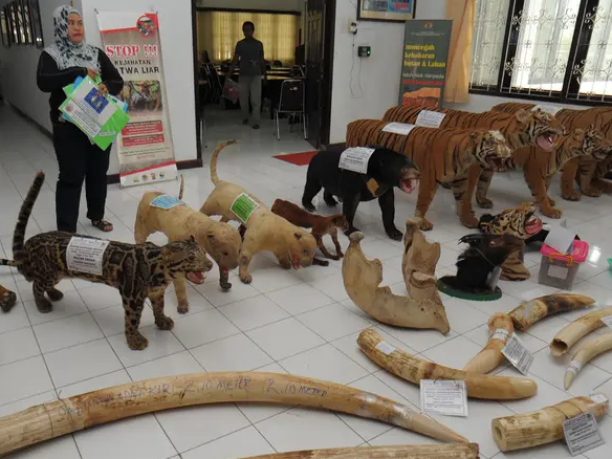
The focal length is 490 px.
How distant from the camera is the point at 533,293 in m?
3.08

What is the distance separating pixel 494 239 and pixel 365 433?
143cm

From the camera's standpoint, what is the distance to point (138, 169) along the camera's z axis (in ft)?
16.8

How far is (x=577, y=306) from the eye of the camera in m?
2.88

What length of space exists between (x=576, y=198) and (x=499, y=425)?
12.6 ft

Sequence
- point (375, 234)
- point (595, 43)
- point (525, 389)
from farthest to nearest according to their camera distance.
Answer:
1. point (595, 43)
2. point (375, 234)
3. point (525, 389)

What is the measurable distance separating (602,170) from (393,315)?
3.74 m

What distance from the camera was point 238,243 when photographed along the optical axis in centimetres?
267

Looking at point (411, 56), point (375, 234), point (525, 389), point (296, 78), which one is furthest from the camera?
point (296, 78)

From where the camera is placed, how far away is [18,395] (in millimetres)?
1984

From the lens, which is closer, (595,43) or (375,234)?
(375,234)

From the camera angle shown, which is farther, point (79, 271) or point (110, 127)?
point (110, 127)

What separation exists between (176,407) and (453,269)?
2.13 meters

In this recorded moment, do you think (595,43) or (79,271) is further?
(595,43)

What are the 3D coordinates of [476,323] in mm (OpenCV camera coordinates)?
(914, 506, 2710)

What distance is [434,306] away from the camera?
2575 mm

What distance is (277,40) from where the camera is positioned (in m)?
13.3

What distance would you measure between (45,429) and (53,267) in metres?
0.91

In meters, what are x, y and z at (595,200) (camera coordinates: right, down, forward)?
(2.84, -0.29, 5.03)

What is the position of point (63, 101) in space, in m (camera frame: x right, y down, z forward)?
(-1.69, -0.89, 3.27)

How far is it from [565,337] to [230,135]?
6180 millimetres

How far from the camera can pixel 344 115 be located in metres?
6.86

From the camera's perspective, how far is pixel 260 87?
8.48m
